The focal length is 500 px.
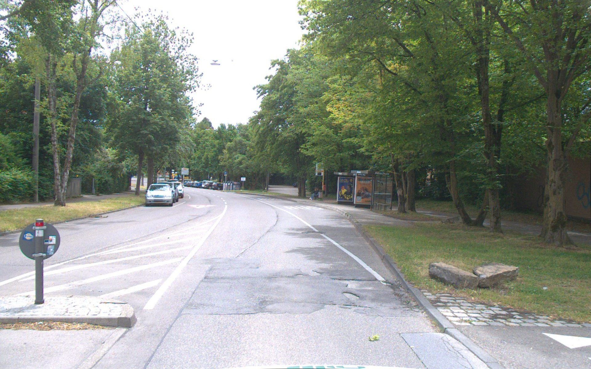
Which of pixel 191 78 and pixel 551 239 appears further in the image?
pixel 191 78

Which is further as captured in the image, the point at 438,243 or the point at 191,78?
the point at 191,78

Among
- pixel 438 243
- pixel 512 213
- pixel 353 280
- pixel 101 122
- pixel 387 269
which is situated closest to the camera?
pixel 353 280

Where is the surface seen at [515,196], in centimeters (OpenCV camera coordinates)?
(1260, 80, 2914)

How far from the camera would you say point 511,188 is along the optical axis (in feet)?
96.0

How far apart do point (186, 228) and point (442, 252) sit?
9849mm

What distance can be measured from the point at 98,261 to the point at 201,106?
40.6m

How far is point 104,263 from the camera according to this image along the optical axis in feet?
30.8

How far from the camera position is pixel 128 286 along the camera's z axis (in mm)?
7209

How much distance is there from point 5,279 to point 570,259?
427 inches

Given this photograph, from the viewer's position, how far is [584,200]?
2568 cm

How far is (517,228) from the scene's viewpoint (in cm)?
1985

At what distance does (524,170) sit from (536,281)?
21.0 meters

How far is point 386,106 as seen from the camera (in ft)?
62.1

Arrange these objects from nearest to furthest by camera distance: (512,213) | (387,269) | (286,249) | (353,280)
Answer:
1. (353,280)
2. (387,269)
3. (286,249)
4. (512,213)

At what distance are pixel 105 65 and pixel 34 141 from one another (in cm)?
884

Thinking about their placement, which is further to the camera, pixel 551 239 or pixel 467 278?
pixel 551 239

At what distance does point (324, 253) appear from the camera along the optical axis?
11.2m

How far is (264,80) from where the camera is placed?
5944 centimetres

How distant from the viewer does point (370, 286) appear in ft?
25.3

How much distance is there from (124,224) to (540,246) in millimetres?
13799

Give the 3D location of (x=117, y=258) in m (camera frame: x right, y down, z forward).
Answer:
(-3.68, 1.48, 9.99)

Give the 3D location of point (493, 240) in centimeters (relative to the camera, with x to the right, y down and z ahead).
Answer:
(579, 167, 1487)
